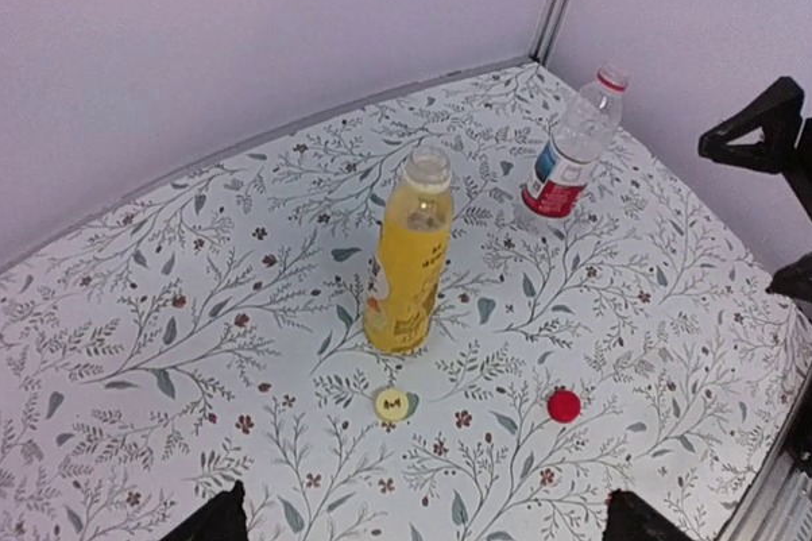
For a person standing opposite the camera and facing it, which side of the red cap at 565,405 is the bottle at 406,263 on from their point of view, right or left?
right
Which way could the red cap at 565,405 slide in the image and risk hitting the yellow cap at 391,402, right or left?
left
